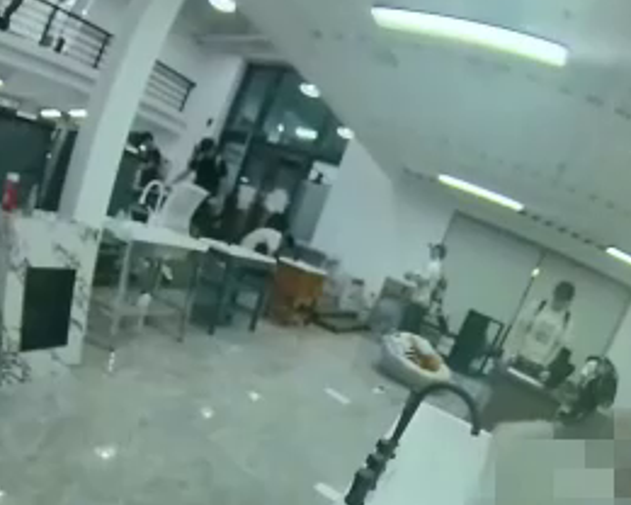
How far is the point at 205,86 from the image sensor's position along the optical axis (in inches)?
328.68

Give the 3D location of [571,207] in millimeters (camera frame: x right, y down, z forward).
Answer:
(3267, -789, 4353)

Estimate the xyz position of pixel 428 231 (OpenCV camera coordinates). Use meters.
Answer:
(1.761, -0.376, 5.839)

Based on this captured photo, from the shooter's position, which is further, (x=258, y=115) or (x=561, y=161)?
(x=258, y=115)

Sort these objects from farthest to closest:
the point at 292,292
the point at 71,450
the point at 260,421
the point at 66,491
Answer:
the point at 292,292, the point at 260,421, the point at 71,450, the point at 66,491

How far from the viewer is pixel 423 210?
19.509 feet

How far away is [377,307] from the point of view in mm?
5911

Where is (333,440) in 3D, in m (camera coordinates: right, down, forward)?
(0.096, 1.102, 1.977)

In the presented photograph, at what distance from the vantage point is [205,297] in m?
3.524

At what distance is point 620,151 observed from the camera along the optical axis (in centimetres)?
277.7

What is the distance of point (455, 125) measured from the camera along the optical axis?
13.298 ft

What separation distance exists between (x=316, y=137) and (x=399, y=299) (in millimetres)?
3329

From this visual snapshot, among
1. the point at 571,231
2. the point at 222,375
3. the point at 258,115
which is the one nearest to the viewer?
the point at 222,375

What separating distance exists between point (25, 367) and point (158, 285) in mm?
1553

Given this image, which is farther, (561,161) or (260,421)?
(561,161)

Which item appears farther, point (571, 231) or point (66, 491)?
point (571, 231)

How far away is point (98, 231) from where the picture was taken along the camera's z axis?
1867 millimetres

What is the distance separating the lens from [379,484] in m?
0.766

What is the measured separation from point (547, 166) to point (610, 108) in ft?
4.723

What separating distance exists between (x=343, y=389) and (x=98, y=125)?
8.371 ft

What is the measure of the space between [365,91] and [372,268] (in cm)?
284.2

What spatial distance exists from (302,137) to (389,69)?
3.672 meters

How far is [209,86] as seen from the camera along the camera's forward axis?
8298 millimetres
